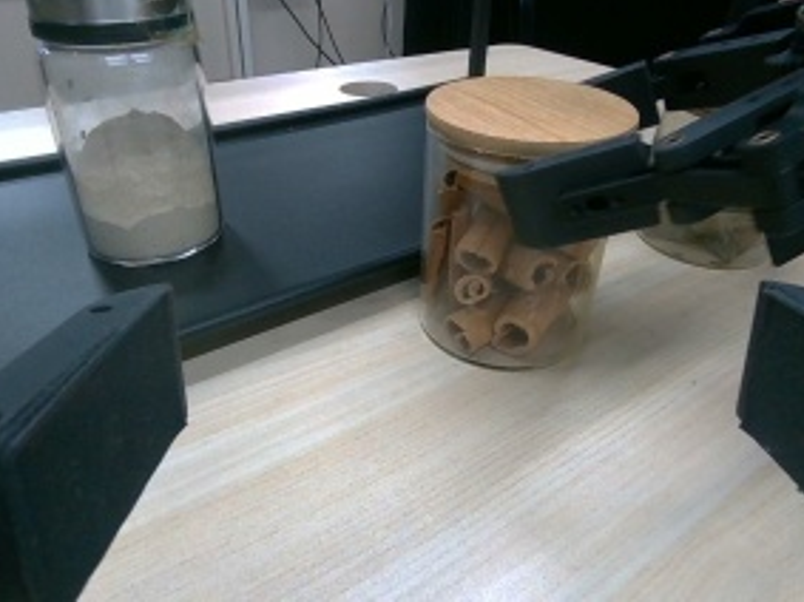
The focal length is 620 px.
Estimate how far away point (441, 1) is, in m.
1.51
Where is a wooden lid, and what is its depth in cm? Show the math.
Location: (498, 115)
Edges: (430, 117), (637, 117)
Size in the image = 637 − 430 = 207 px
Actual size ≈ 6.8 cm
Distance from the camera = focal length × actual size ÷ size in the image = 620 × 6.8 ÷ 207 = 20.4 cm
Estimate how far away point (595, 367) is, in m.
0.23
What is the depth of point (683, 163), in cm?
15.9
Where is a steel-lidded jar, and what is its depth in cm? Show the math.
Location: (109, 12)
Edges: (53, 125), (201, 96)
Size in the image = √((201 − 53)² + (125 − 96)²) = 151 px
Actual size ≈ 5.7 cm
Distance from the camera = focal length × actual size ÷ size in the image = 620 × 5.7 ÷ 151 = 23.4 cm
